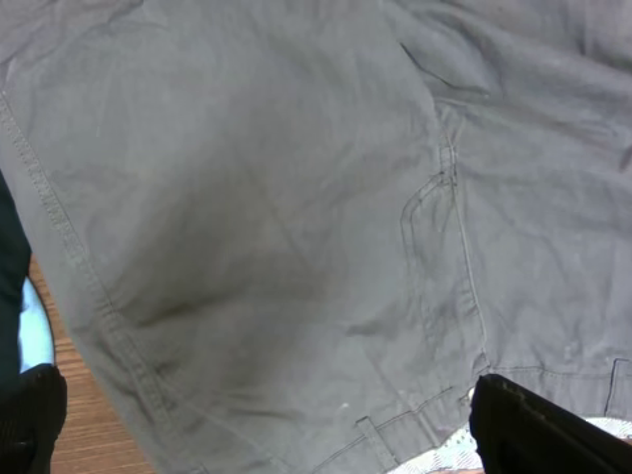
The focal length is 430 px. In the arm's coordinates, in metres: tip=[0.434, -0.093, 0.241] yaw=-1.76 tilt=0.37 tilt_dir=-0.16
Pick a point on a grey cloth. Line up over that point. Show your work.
Grey cloth: at (353, 190)
Going straight down, the gripper lands at: (273, 253)
Gap right in the picture ≈ 0.061 m
Gap up in the picture ≈ 0.051 m
Picture right, in the arm's axes = (cos(yaw), sin(yaw)) = (cos(-1.76), sin(-1.76)) = (-0.188, -0.982)
Picture up, in the arm's axes = (-sin(yaw), cos(yaw)) = (0.982, -0.188)
Move = gap right × picture right + gap up × picture up = 0.061 × (-0.188, -0.982) + 0.051 × (0.982, -0.188) = (0.039, -0.069) m
Target = tip + move = (0.434, -0.093) + (0.039, -0.069) = (0.473, -0.162) m
Length of the move = √(0.039² + (-0.069)²) = 0.079 m
Lined up before the move (within 0.02 m)? 0.079 ≥ 0.02, so no
